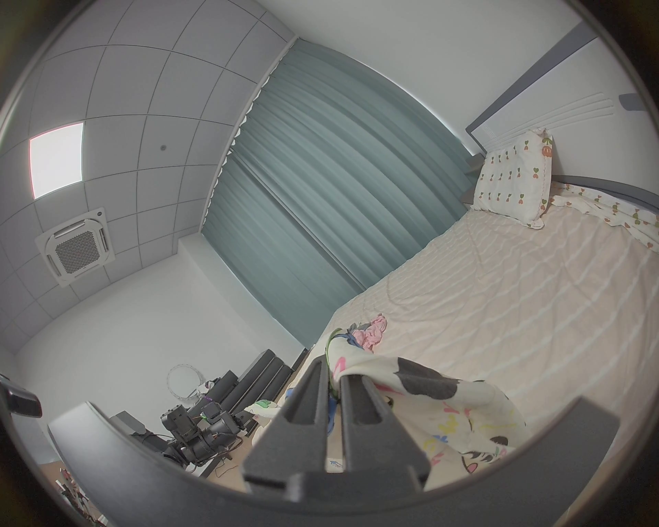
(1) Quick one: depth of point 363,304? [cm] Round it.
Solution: 140
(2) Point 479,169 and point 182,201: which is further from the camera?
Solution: point 182,201
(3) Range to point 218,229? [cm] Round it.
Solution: 260
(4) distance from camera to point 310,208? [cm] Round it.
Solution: 186
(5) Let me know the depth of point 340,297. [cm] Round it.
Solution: 216
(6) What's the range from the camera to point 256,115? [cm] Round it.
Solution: 164
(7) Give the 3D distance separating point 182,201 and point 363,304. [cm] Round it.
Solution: 273
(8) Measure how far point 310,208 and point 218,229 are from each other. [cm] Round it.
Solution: 178
